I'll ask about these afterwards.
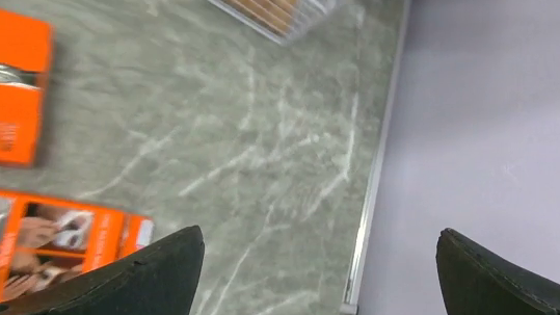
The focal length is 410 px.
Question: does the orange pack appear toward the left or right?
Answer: left

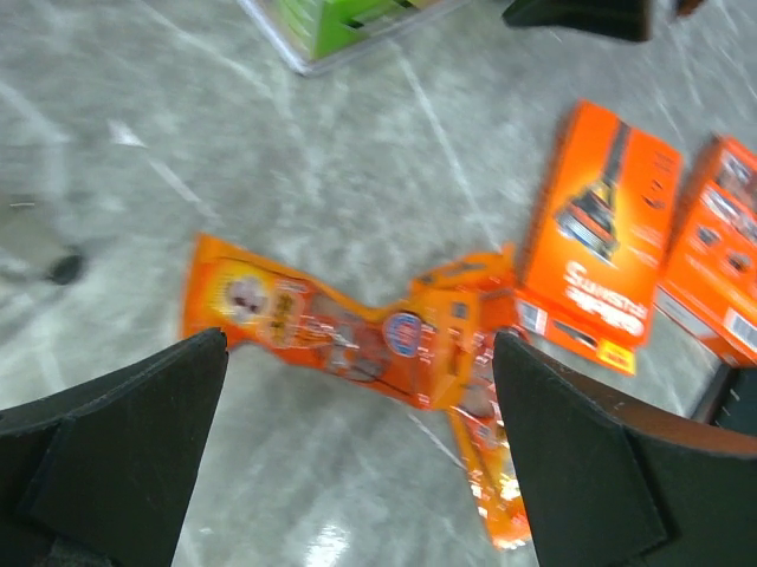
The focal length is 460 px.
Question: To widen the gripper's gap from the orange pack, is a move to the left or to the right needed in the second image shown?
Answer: left

